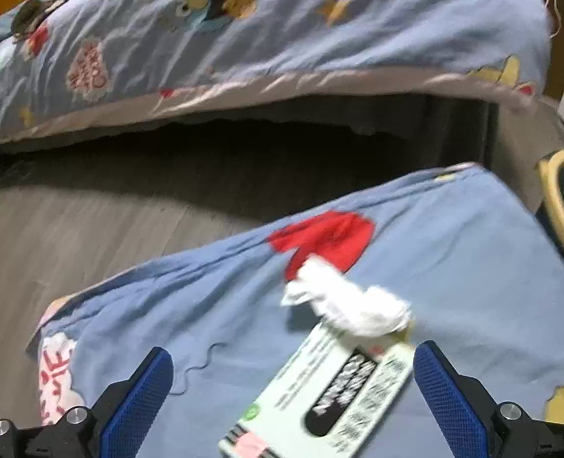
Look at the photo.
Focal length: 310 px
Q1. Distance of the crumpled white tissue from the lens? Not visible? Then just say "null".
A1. Approximately 18.8 cm

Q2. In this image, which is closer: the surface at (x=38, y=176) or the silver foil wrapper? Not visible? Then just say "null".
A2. null

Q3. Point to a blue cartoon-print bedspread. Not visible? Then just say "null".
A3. (x=203, y=312)

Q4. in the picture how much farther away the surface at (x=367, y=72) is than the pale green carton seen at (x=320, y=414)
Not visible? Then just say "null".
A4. Approximately 17.7 cm

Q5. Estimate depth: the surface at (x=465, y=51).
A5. Approximately 26.0 cm

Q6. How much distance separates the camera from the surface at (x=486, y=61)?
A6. Approximately 24.9 cm

